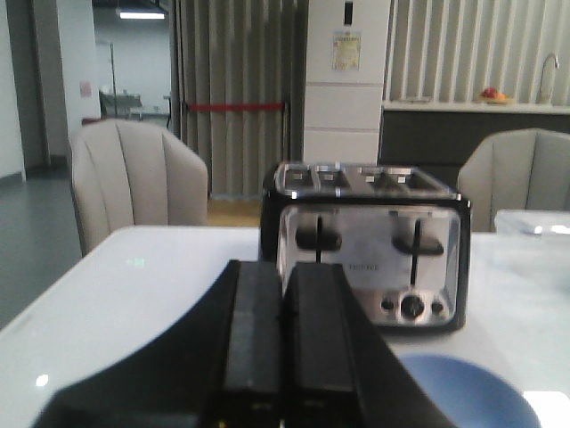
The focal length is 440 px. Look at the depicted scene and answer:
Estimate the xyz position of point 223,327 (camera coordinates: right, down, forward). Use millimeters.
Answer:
(-12, 26, 85)

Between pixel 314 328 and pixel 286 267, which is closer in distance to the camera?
pixel 314 328

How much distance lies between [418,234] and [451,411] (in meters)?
0.186

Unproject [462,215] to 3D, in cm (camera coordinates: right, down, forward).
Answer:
(20.5, 2.4, 50.8)

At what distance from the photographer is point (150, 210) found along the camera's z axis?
5.306 ft

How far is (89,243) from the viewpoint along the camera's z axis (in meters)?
1.419

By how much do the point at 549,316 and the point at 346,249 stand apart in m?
0.317

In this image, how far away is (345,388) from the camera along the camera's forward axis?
0.234ft

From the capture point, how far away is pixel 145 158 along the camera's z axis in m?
1.590

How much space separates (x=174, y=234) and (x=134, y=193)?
0.776 meters

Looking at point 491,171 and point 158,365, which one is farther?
point 491,171

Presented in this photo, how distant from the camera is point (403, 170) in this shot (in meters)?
0.674

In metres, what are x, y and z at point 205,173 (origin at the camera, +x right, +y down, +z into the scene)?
(-0.296, -0.076, 1.607)

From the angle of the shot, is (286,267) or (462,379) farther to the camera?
(286,267)

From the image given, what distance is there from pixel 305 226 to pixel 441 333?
0.685ft

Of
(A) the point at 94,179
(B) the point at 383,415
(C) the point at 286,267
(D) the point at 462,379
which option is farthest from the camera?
(A) the point at 94,179

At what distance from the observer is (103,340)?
1.690ft

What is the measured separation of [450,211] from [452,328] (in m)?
0.144

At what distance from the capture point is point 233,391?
0.072 metres

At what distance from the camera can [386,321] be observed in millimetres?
525

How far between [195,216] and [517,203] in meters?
1.217

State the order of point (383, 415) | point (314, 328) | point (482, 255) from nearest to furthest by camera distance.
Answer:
point (383, 415) < point (314, 328) < point (482, 255)

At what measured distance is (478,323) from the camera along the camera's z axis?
1.916 feet
